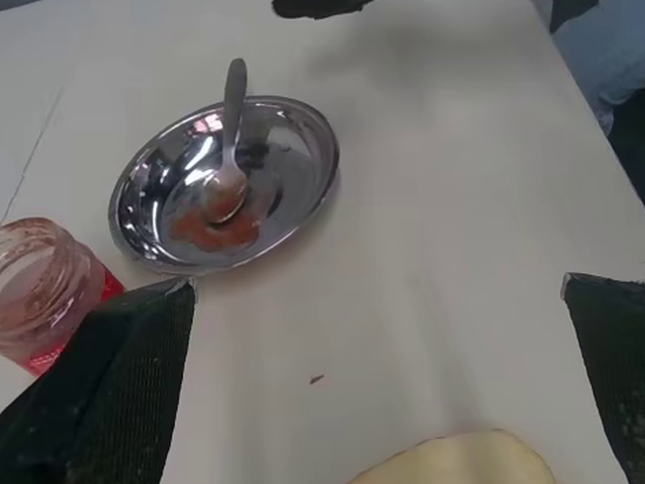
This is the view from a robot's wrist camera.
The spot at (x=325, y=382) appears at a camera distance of 24cm.
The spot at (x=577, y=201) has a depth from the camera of 27cm.
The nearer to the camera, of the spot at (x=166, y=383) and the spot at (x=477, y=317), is the spot at (x=166, y=383).
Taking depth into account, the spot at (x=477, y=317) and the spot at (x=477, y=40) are 22cm apart.
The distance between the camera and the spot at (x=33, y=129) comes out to 45cm.
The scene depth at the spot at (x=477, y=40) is 37cm.
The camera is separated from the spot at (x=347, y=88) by 37cm.
